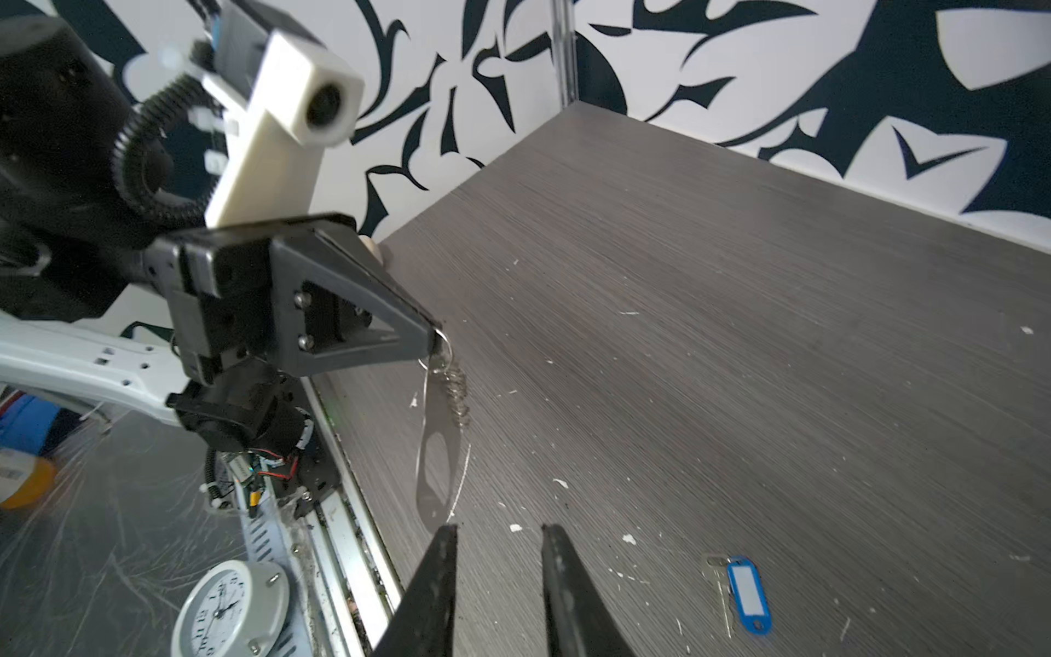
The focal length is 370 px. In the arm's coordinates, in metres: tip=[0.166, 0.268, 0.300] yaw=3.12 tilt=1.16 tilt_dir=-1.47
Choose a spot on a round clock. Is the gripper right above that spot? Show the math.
Round clock: pixel (231, 617)
Spot straight below the gripper: (588, 615)
Offset right in the image ≈ -0.314 m
Offset up in the image ≈ 0.004 m
Image right, in the arm's axes = (cos(yaw), sin(yaw)) = (cos(3.12), sin(3.12)) = (-1.000, 0.022)
Image up, in the arm's axes = (-sin(yaw), cos(yaw)) = (-0.022, -1.000)
Move = offset right × image right + offset up × image up = -0.314 × (-1.000, 0.022) + 0.004 × (-0.022, -1.000) = (0.314, -0.011) m
Target = tip + move = (0.166, 0.268) + (0.314, -0.011) = (0.480, 0.257) m
Distance to move = √(0.314² + (-0.011)²) = 0.314 m
Lined up (within 0.02 m)? 0.314 ≥ 0.02, so no
